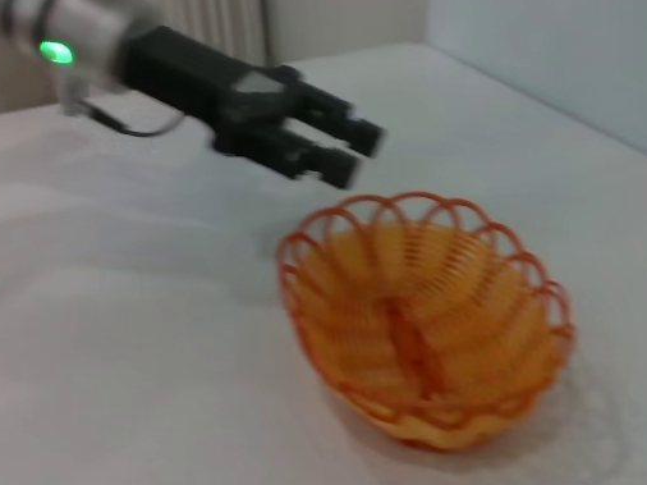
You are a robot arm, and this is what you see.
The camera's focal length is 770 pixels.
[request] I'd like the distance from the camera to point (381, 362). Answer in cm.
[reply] Seen from the camera, point (381, 362) lies at a depth of 37.6 centimeters.
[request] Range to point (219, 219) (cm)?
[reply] Along the camera's viewing axis, point (219, 219) is 52.3 centimeters out.
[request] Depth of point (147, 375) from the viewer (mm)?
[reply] The estimated depth of point (147, 375) from the camera is 390 millimeters.
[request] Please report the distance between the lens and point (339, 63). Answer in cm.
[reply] Measured from the camera, point (339, 63) is 79.7 centimeters away.
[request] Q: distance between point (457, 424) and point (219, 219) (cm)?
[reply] The Euclidean distance from point (457, 424) to point (219, 219) measures 26.6 centimeters.
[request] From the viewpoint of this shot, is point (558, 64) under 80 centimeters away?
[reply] yes
